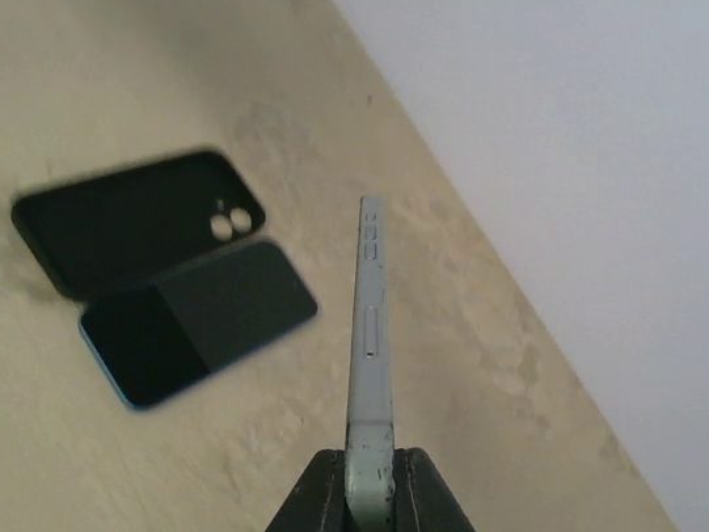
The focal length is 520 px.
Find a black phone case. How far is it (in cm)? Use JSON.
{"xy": [109, 231], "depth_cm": 32.1}
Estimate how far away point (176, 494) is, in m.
0.286
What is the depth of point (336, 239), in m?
0.427
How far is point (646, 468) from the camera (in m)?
0.518
